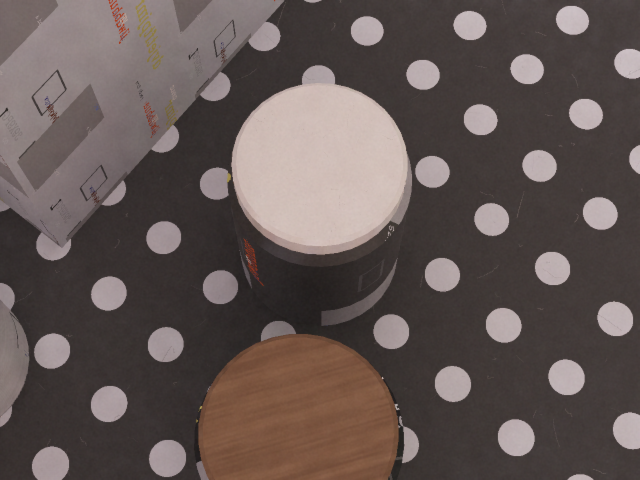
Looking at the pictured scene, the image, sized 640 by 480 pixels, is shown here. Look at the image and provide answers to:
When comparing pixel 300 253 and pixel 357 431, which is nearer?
pixel 357 431

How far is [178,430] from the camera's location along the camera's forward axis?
58.3 centimetres

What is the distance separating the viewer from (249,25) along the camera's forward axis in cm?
63.8

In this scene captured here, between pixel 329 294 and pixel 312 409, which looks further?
pixel 329 294

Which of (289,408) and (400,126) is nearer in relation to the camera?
(289,408)

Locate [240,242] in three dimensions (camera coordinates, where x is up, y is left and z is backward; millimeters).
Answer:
(-1, 36, -542)

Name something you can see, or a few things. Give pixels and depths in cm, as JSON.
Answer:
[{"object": "jar", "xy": [319, 202], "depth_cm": 48.8}]

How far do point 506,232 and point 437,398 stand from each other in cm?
9.6

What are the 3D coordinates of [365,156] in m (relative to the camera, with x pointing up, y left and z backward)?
(0.035, -0.019, -0.494)

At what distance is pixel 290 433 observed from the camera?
1.508ft

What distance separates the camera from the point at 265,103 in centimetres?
50.2

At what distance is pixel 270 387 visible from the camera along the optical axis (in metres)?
0.466

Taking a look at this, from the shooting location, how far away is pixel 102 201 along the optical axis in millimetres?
619

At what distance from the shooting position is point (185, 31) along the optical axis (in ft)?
1.881

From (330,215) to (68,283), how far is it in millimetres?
183

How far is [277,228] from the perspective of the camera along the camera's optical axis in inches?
19.05

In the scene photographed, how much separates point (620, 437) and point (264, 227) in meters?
0.221

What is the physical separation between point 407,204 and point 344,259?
0.037m
